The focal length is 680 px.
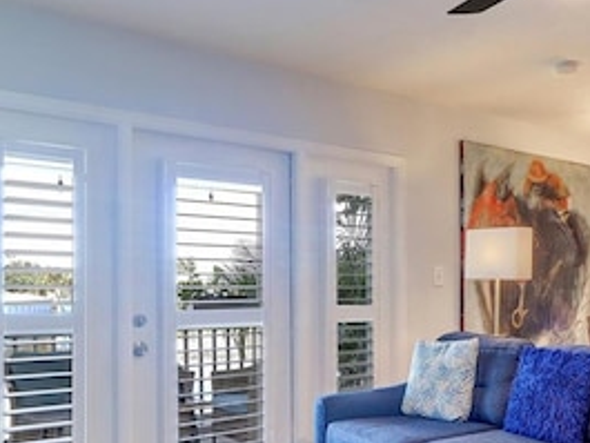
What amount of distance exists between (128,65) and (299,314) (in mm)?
1513

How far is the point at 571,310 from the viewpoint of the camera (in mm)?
4906

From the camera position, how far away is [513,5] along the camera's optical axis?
2918mm

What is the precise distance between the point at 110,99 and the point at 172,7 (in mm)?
561

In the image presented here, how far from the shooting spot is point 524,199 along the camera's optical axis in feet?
15.7

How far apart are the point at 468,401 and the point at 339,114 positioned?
1894 mm

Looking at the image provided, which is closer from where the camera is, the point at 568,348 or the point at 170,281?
the point at 568,348

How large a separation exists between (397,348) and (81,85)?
2.21 m

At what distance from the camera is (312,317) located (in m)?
3.97

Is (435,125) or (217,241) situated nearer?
(217,241)

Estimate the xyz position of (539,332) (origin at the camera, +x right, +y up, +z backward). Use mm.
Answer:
(1809, -820, -4732)

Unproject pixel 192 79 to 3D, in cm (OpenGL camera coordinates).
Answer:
(-48, 71, -378)

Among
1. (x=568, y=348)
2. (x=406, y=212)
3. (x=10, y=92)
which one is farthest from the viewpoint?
(x=406, y=212)

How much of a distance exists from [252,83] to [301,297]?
119 centimetres

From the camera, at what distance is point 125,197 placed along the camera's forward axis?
3548mm

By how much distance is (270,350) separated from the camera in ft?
12.6

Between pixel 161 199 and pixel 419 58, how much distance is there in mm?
1518

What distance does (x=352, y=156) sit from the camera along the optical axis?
13.7 feet

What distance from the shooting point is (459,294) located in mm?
4495

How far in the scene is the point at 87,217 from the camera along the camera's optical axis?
11.4 ft

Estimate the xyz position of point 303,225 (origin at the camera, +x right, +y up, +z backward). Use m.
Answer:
(0.07, -0.03, -3.98)

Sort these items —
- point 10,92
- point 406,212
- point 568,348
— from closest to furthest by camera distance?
1. point 568,348
2. point 10,92
3. point 406,212
